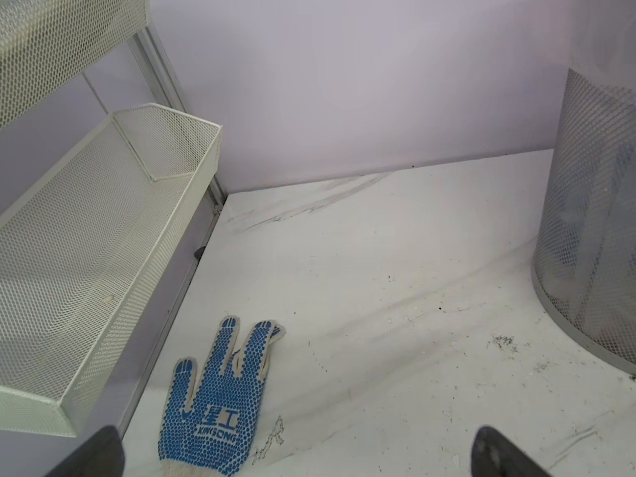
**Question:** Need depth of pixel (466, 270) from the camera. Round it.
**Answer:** 43 cm

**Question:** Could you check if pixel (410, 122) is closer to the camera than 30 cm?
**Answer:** nope

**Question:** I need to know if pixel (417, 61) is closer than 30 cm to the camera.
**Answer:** nope

